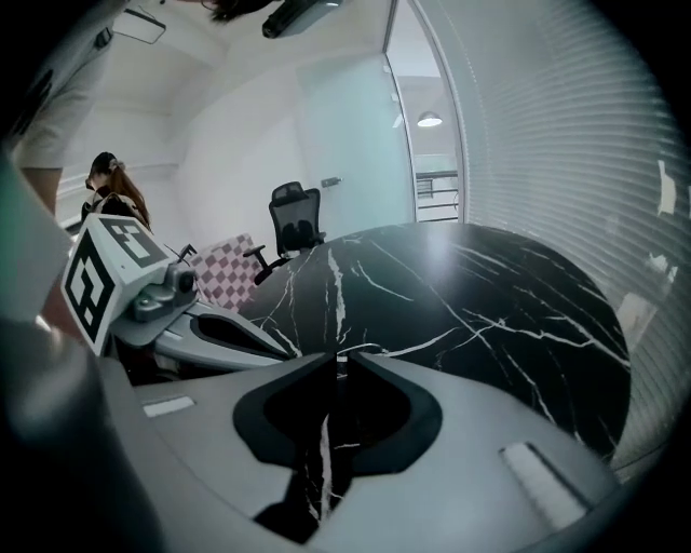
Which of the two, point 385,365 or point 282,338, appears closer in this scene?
point 385,365

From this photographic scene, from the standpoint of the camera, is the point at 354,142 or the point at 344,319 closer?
the point at 344,319

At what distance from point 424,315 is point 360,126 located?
177.8 centimetres

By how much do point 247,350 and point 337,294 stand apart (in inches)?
7.99

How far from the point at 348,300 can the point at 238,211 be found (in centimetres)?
208.0

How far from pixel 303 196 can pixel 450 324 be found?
146.0 cm

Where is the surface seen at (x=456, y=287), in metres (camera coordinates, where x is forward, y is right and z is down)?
(0.242, 0.187, 0.024)

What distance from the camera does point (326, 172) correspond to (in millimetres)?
1457

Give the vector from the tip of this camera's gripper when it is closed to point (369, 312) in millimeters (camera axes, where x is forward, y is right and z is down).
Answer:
(136, 45, 7)

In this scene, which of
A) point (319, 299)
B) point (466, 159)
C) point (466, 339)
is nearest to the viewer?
point (466, 339)

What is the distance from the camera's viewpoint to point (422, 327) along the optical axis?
0.638ft

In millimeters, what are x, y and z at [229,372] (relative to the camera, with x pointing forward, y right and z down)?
(86, -78, 67)

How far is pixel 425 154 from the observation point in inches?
63.25

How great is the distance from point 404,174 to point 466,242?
1.38 meters

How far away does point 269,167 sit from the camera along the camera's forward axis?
1.47m

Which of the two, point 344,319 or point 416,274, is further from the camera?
point 416,274

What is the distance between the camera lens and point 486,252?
31.4 cm

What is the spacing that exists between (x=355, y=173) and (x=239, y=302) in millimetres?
1538

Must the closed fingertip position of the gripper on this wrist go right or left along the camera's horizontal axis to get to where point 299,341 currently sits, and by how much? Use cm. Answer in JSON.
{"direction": "left", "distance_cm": 5.7}

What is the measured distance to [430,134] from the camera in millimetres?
1573

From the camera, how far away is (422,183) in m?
1.68

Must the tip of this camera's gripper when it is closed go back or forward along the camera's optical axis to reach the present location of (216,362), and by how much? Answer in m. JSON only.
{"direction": "back", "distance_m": 0.024}

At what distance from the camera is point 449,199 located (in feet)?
5.63

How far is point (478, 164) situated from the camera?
1.652 feet

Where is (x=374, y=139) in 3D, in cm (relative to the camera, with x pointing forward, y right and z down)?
(128.4, 27.7, -127.1)

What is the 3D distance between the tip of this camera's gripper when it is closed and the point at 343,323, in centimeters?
12.8

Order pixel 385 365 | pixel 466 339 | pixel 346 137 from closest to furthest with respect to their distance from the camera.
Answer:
pixel 385 365
pixel 466 339
pixel 346 137
